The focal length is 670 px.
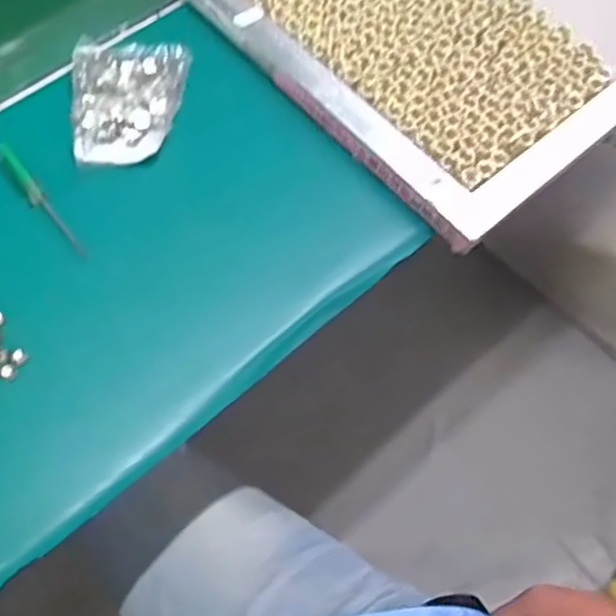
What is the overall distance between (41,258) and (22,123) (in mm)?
113

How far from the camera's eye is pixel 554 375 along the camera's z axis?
1.313 meters

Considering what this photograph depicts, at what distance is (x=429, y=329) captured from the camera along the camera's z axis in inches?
53.93

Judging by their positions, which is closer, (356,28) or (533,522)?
(356,28)

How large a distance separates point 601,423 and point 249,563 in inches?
35.35

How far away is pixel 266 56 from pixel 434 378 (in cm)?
91.0

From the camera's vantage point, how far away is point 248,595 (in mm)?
558

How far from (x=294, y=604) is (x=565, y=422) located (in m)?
0.883

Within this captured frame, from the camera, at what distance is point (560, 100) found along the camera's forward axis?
59.5cm

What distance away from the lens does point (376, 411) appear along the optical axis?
139.1cm

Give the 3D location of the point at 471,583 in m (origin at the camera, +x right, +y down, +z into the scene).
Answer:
(0.295, 0.513, 1.291)

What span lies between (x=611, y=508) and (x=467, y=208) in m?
0.934

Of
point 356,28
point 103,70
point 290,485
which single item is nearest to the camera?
point 103,70

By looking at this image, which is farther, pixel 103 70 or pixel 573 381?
pixel 573 381

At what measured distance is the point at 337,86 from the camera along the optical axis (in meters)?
0.565

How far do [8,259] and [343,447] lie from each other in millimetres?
1004

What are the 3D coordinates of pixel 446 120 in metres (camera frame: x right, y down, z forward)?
(0.103, -0.144, 0.568)

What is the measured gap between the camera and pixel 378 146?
549 millimetres

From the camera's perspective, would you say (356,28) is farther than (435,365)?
No

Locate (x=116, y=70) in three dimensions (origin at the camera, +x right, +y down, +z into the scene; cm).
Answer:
(-15.6, -19.1, 53.9)

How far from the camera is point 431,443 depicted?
4.365 feet

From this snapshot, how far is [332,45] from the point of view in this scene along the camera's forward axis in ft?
1.906

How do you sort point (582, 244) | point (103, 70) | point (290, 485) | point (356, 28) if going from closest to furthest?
point (103, 70) < point (356, 28) < point (582, 244) < point (290, 485)
